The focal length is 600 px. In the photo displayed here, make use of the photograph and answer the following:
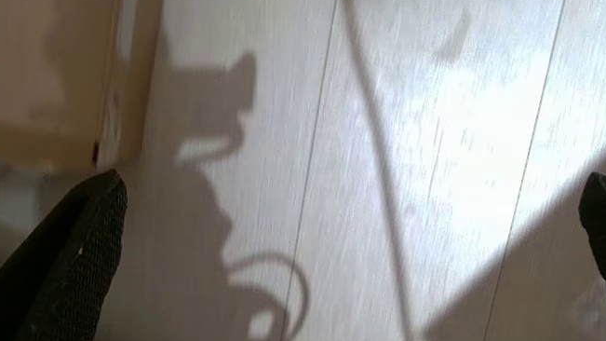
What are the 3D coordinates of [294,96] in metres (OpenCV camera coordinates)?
(-0.008, -0.066, 0.551)

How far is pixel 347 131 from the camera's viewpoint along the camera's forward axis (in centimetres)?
55.4

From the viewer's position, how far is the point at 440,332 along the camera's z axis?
578 millimetres

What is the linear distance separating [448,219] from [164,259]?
0.275 m

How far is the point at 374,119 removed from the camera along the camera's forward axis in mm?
552

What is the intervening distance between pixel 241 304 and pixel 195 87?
21.1 cm

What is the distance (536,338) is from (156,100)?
430 mm

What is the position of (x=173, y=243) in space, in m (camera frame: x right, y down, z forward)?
(-0.125, 0.071, 0.576)

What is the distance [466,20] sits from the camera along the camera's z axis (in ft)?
1.751

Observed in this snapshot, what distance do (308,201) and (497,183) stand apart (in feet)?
0.580

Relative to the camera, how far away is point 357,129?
0.554 metres

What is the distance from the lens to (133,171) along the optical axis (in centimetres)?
56.2

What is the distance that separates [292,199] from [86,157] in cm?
18.6

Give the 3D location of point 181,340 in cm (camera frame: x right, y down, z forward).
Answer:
(-12.2, 16.9, 58.7)

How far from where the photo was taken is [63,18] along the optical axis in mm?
536

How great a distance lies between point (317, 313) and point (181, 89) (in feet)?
0.813

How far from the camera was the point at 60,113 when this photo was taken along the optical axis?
0.552m

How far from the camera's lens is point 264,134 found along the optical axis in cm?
55.7
